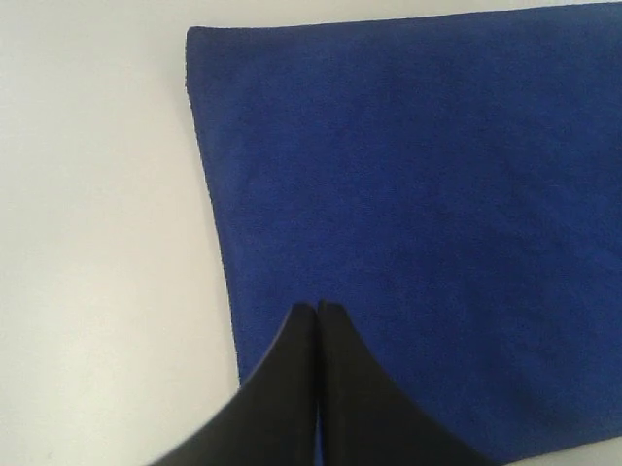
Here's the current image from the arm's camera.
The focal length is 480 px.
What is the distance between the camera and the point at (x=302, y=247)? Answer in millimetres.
Roughly 279 millimetres.
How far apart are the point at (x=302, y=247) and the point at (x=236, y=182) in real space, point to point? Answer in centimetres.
Roughly 5.6 centimetres.
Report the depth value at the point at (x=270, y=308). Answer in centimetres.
Roughly 26.9 centimetres.
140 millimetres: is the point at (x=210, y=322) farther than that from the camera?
Yes.
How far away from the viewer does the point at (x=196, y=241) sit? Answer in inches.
Roughly 11.5 inches.
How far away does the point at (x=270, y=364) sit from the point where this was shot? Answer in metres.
Roughly 0.087 metres.
